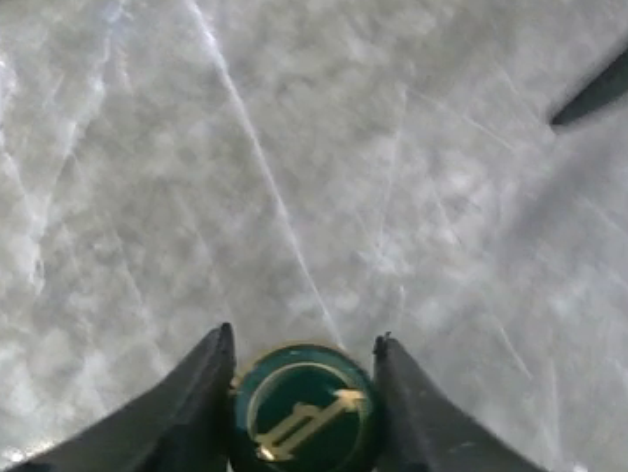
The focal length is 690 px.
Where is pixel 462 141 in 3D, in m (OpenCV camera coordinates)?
(0.076, -0.048, 0.350)

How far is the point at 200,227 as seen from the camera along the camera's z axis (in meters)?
0.312

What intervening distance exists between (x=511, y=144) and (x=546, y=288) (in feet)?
0.253

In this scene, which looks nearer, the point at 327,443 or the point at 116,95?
the point at 327,443

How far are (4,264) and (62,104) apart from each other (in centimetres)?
7.8

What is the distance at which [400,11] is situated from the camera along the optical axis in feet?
1.206

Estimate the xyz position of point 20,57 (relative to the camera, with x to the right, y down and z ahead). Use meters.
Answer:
(-0.134, -0.081, 0.321)

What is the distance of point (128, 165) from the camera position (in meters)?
0.314

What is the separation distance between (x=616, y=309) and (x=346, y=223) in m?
0.143

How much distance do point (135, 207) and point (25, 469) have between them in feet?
0.782

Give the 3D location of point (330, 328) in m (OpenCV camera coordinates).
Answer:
(0.008, 0.042, 0.308)

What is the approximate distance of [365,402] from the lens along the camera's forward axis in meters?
0.120

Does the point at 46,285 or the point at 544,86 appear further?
the point at 544,86

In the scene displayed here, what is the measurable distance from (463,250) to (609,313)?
8.1 cm

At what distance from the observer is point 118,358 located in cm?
28.8

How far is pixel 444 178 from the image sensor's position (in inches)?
13.45

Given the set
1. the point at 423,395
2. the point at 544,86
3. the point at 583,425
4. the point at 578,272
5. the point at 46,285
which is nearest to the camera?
the point at 423,395

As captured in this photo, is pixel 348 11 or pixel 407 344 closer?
pixel 407 344

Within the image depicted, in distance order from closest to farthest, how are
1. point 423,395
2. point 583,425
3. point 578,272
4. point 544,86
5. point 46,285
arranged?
1. point 423,395
2. point 46,285
3. point 583,425
4. point 578,272
5. point 544,86

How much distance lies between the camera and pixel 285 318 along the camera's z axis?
1.003 feet

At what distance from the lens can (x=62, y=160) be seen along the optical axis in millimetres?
310

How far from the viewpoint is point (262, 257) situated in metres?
0.313

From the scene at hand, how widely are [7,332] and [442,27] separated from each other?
0.855 feet
